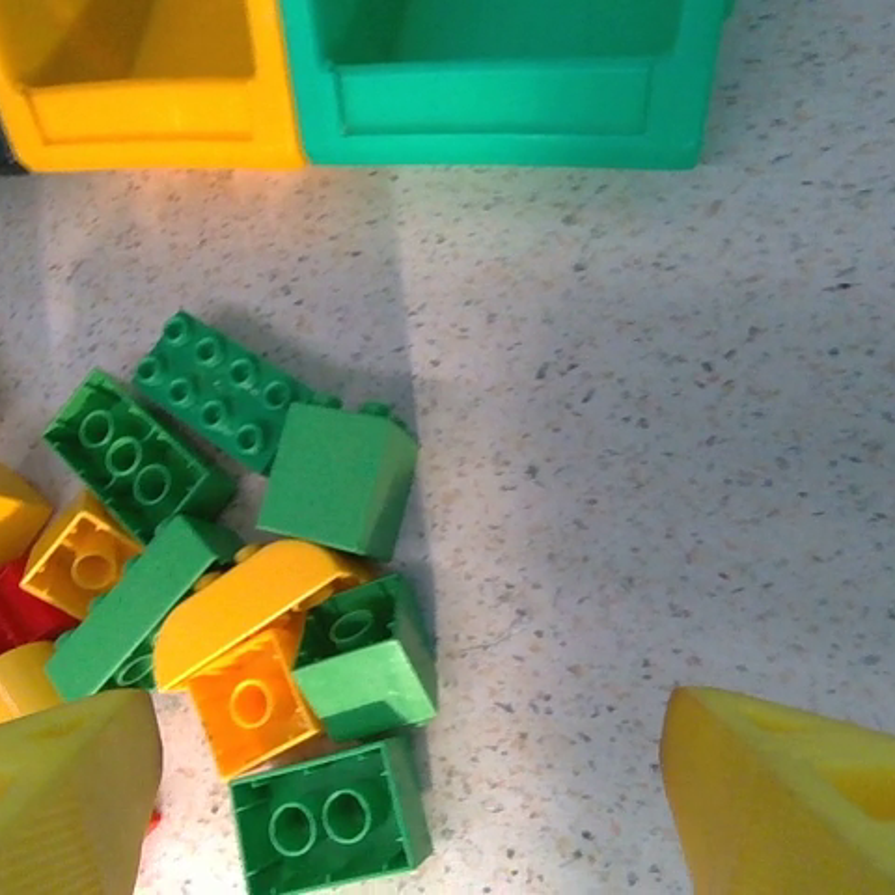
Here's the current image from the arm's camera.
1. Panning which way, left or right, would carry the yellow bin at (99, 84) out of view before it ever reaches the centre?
right
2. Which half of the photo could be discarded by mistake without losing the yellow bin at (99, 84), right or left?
right
